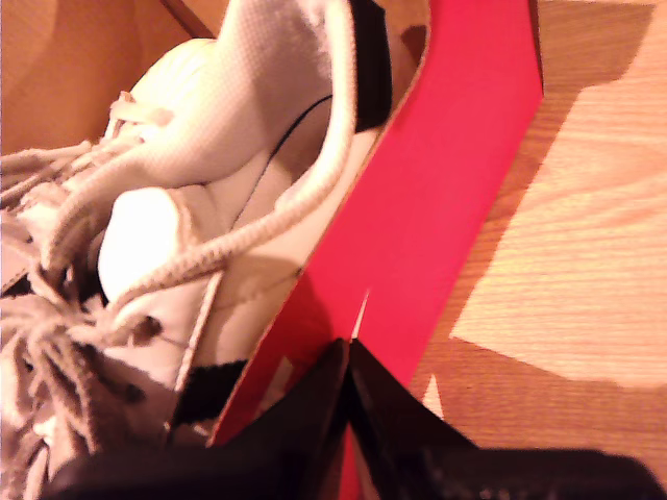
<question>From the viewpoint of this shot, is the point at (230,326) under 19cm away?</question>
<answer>yes</answer>
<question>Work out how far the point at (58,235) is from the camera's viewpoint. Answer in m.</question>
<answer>0.119m</answer>
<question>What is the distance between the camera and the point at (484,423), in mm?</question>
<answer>162mm</answer>
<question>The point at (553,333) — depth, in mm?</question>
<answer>165mm</answer>
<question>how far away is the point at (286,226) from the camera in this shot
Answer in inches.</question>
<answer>4.0in</answer>
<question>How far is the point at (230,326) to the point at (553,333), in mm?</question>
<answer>116mm</answer>
